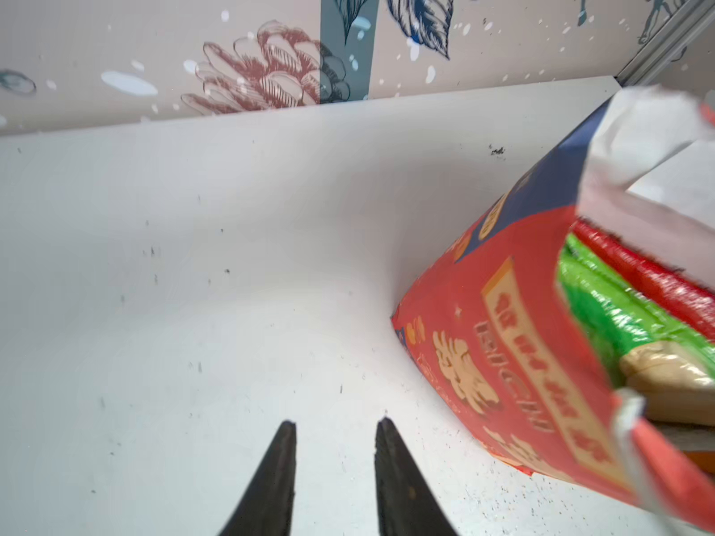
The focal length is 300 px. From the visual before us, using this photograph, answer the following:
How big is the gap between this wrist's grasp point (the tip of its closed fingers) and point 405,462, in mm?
27

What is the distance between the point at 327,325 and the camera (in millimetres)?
365

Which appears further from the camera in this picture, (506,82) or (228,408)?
(506,82)

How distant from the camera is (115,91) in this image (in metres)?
0.403

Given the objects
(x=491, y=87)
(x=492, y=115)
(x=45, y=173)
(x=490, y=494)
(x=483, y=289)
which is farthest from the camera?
(x=491, y=87)

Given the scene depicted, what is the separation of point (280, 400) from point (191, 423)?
0.093m

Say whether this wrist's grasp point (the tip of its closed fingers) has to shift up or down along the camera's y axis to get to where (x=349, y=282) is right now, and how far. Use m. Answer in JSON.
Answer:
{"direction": "up", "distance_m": 0.032}

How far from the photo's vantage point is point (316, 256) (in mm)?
397

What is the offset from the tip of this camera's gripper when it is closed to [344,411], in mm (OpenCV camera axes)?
(-8, 97, 238)

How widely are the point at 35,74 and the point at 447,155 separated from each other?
0.587 meters

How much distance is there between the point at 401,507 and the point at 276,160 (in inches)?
17.72

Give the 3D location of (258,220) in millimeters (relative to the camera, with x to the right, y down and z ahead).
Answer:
(-137, -62, 404)

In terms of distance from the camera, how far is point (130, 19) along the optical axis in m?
0.345

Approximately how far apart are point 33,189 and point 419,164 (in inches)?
21.56

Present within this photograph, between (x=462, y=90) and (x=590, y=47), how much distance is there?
0.811 ft

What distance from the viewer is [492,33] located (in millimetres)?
512

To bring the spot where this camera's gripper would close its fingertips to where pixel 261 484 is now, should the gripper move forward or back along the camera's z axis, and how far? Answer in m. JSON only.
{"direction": "back", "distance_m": 0.027}

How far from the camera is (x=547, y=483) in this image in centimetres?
33.9

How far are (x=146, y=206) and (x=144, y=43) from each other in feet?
0.655

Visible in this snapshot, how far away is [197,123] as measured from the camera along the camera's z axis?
0.451 m

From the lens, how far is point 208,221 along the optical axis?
39.2cm

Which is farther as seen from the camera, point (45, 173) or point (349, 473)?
point (45, 173)

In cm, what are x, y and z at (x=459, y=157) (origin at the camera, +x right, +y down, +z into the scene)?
(16.3, -16.9, 50.2)

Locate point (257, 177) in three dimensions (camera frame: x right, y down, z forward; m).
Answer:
(-0.148, -0.124, 0.429)

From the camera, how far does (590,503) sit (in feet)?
1.114

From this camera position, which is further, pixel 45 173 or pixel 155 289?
pixel 45 173

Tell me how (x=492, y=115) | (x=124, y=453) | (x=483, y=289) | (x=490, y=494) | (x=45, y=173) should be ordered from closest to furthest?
(x=483, y=289) < (x=124, y=453) < (x=490, y=494) < (x=45, y=173) < (x=492, y=115)
